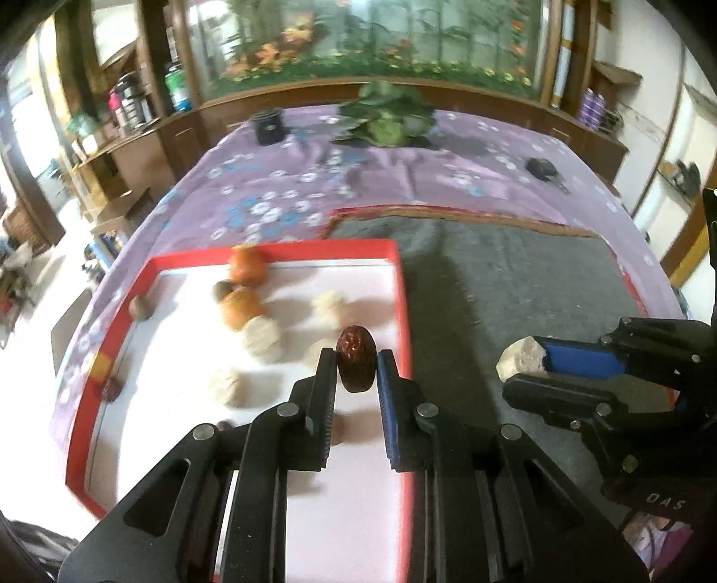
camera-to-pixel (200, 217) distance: 32.4 centimetres
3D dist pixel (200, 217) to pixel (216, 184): 8.6 centimetres
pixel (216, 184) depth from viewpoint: 37.4 centimetres
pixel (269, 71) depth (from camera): 95.2 centimetres
